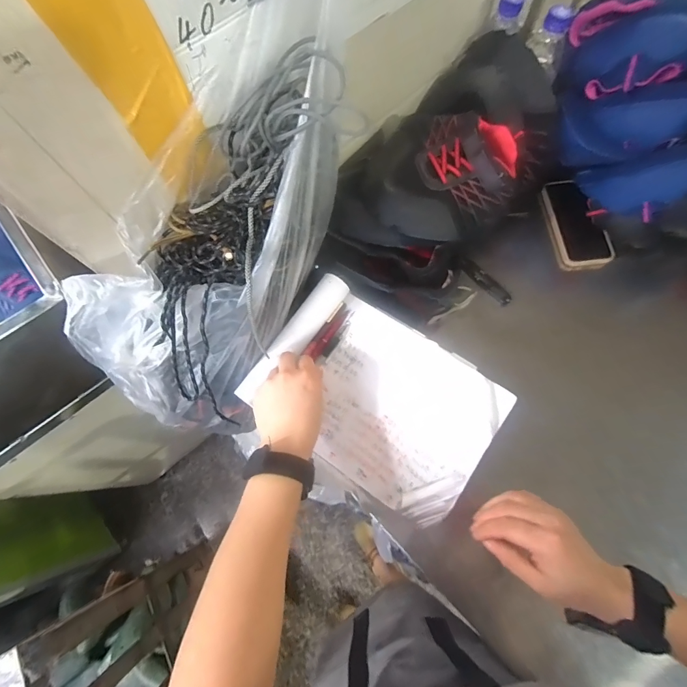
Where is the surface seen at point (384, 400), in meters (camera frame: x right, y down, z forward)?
(0.050, 0.070, 0.458)

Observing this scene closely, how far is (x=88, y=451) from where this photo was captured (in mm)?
807

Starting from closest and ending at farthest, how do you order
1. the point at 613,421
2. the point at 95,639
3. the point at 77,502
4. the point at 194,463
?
the point at 613,421
the point at 95,639
the point at 77,502
the point at 194,463

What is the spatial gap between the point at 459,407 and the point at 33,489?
83.5 cm

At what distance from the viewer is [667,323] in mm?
617

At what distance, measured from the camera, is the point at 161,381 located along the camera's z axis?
0.421m

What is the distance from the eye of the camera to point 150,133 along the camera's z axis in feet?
1.004

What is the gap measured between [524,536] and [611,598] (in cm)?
7.8

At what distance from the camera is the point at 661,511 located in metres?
0.513

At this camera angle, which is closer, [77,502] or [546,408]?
[546,408]

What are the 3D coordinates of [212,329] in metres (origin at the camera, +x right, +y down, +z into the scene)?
(-0.137, -0.015, 0.388)

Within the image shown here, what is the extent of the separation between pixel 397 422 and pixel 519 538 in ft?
0.549

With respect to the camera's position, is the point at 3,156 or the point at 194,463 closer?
the point at 3,156

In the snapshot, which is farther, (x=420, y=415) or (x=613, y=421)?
(x=613, y=421)

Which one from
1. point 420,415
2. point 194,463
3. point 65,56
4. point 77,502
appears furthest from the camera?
point 194,463

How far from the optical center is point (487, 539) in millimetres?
363

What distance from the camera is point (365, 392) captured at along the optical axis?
0.462m

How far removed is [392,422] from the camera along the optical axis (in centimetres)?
44.9

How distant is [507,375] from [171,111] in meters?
0.541

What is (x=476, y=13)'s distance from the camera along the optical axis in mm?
501

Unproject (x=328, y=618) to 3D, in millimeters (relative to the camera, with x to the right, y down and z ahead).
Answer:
(-46, 826, 1116)

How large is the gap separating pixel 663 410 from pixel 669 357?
9.2cm

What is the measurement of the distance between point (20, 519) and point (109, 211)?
0.951 metres
